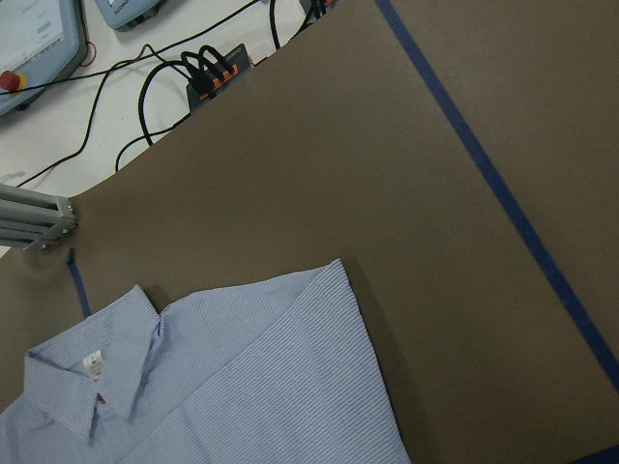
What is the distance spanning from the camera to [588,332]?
293mm

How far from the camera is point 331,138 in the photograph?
15.12 inches

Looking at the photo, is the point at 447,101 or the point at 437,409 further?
the point at 447,101

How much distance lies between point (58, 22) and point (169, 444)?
24.17 inches

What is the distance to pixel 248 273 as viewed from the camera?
39.7 centimetres

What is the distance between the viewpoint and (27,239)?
46.2 centimetres

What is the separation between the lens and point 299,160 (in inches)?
15.47

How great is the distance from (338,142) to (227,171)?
110mm

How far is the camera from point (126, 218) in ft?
1.504

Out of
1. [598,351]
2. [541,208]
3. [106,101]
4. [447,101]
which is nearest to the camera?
[598,351]

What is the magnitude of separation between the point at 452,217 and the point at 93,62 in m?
0.590

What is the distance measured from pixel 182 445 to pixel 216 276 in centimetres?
15.0

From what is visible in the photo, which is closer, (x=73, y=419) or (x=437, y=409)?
(x=437, y=409)

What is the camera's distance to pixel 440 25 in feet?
1.184

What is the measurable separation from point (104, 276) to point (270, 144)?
22.2 cm

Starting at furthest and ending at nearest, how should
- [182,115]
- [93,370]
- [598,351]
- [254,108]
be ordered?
[182,115] → [93,370] → [254,108] → [598,351]

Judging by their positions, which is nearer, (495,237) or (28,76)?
(495,237)

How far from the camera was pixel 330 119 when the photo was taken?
387 millimetres

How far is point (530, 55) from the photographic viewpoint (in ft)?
1.087

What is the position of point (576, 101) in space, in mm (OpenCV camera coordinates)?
(188, -92, 315)

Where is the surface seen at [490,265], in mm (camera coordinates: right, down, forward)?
(130, 25, 322)

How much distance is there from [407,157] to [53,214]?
0.351 metres

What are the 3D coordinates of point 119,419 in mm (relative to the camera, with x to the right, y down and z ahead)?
(-182, 179, 424)
